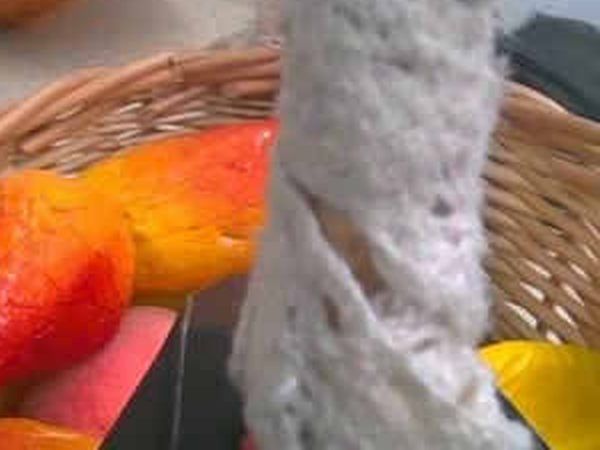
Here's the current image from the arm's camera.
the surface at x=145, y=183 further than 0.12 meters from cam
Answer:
yes
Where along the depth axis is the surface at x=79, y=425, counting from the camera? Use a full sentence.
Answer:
The surface at x=79, y=425 sits 0.161 meters from the camera.
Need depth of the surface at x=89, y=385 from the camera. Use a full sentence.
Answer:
In this image, the depth of the surface at x=89, y=385 is roughly 0.169 meters.
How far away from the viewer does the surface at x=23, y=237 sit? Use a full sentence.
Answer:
The camera sees the surface at x=23, y=237 at a depth of 0.164 meters.
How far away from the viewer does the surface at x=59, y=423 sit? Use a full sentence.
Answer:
Seen from the camera, the surface at x=59, y=423 lies at a depth of 0.160 meters.
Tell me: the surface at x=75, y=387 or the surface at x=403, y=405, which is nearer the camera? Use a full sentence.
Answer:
Between the surface at x=75, y=387 and the surface at x=403, y=405, the one more in the foreground is the surface at x=403, y=405.
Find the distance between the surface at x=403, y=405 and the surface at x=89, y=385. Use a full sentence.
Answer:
The actual distance between the surface at x=403, y=405 and the surface at x=89, y=385 is close to 0.128 meters.
